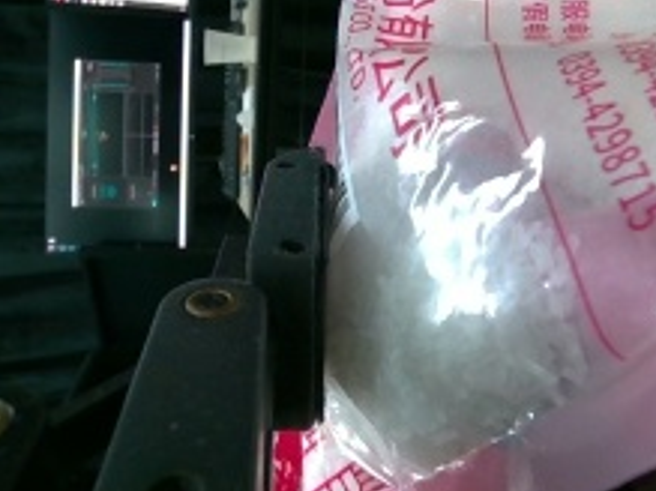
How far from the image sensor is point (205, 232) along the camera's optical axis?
74.46 inches

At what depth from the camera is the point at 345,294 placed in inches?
3.57

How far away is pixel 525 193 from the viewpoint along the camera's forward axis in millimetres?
76

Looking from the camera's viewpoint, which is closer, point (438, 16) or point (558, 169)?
point (558, 169)

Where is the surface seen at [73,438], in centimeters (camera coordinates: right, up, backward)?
(-2.6, -2.0, -6.9)

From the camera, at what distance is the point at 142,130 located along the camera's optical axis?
71.00 inches

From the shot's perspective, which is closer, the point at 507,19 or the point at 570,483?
the point at 570,483

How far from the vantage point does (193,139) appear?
1.834m

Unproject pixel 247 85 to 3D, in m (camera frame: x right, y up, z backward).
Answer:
(-0.179, 0.358, -1.430)

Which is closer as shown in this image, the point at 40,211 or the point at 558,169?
the point at 558,169

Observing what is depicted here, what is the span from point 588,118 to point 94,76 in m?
1.873

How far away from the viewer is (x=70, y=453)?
0.224 ft

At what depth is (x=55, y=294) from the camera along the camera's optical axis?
7.188 ft

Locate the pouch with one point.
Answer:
(642, 190)

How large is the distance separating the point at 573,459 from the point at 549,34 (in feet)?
0.231

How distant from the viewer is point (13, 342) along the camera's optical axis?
220.5 cm

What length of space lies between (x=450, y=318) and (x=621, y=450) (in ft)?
0.080

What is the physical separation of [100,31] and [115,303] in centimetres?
79.6
